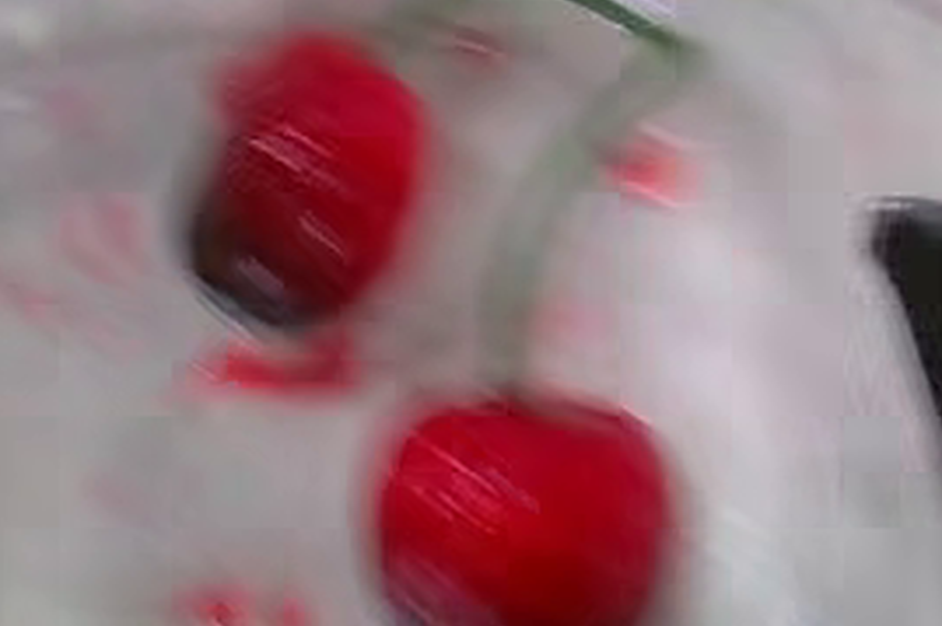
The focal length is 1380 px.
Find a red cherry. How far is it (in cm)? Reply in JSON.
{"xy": [506, 494], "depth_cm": 13.7}
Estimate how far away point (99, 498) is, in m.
0.140
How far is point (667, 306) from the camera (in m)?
0.144
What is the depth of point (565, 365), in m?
0.143
